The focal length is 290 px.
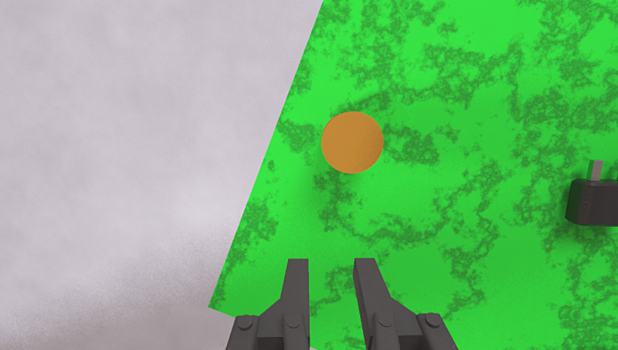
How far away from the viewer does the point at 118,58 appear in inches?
8.88

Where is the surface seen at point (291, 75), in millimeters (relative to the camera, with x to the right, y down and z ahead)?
(-14, -76, 222)

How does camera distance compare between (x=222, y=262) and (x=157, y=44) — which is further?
(x=222, y=262)

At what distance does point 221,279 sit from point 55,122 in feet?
0.62

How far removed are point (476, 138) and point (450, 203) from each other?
0.06m

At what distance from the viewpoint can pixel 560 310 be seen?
0.25 meters

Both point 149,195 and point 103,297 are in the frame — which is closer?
point 149,195

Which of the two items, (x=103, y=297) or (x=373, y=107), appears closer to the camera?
(x=373, y=107)

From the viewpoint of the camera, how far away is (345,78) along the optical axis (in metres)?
0.22

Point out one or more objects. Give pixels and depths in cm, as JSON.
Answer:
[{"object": "cylinder", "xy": [352, 142], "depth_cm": 19.1}, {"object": "plug", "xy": [593, 199], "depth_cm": 21.1}]

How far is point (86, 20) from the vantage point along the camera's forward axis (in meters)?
0.22

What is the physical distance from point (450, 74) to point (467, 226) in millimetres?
122

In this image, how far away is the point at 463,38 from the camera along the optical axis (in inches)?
8.30

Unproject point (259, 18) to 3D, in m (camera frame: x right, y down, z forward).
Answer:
(-0.037, -0.116, 0.215)

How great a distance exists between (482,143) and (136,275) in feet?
1.03

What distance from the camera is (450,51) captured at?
0.699ft

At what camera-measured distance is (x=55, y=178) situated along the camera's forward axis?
24.7 cm

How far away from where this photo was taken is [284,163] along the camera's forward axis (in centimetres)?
23.5
